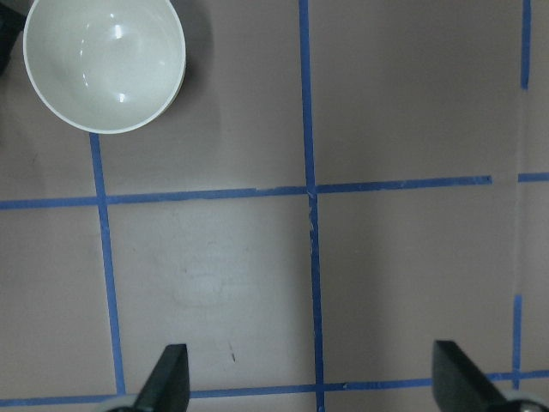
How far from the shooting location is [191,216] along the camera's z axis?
455 millimetres

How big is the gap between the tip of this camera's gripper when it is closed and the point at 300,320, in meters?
0.322

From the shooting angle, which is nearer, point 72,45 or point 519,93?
point 72,45

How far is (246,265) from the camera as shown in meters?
0.463

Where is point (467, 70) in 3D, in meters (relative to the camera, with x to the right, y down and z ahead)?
(0.210, -0.151, 0.437)

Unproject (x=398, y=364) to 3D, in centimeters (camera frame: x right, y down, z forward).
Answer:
(14.7, 19.0, 48.2)

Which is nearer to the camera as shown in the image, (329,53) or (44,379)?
(329,53)

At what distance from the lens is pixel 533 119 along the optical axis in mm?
445

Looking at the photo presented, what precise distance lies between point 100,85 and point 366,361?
44.1 centimetres

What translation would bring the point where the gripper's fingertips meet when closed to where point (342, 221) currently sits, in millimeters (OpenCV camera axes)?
(63, -42, 297)

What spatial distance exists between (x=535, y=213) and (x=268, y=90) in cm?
33.8

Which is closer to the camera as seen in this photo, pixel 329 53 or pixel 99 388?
pixel 329 53

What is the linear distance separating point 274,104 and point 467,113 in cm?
21.5

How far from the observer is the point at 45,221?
45.4 centimetres

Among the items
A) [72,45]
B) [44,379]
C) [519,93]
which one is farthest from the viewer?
[44,379]

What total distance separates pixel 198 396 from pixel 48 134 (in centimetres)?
35.2

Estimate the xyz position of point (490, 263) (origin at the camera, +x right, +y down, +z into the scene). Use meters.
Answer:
(0.251, 0.066, 0.467)

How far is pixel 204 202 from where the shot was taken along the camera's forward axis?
45.3 centimetres

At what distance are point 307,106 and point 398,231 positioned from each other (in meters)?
0.176

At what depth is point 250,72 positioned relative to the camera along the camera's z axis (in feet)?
1.430

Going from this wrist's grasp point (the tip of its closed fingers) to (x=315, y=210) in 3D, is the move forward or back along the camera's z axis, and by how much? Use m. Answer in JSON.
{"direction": "forward", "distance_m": 0.296}

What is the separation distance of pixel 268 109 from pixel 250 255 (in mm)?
167

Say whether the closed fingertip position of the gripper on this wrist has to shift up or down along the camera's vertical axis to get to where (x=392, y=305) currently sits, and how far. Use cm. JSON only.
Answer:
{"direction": "down", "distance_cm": 5.9}

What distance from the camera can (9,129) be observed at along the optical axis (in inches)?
17.40

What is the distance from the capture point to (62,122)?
1.452 ft

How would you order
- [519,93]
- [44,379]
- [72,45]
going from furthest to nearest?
[44,379], [519,93], [72,45]

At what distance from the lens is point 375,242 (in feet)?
1.514
